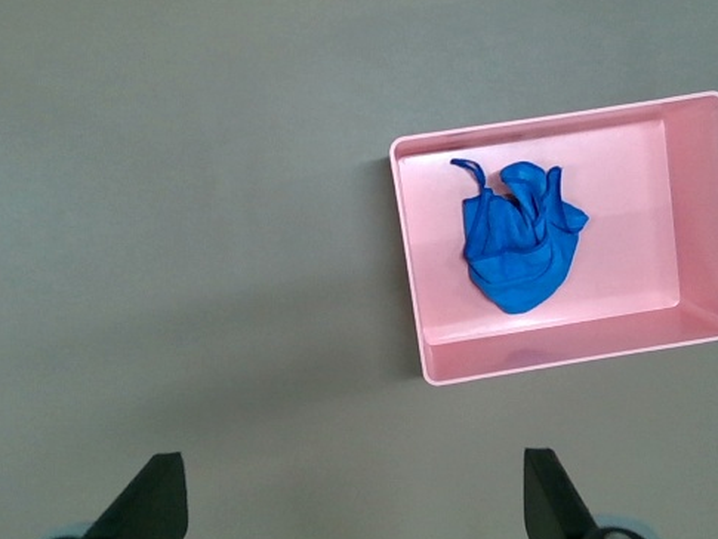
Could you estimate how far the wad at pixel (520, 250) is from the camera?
61.2 cm
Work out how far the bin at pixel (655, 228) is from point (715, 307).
10.6 cm
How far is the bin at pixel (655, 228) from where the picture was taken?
62.5 cm
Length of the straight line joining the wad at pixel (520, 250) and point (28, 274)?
54.3 cm
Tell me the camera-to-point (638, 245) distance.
62.9 cm
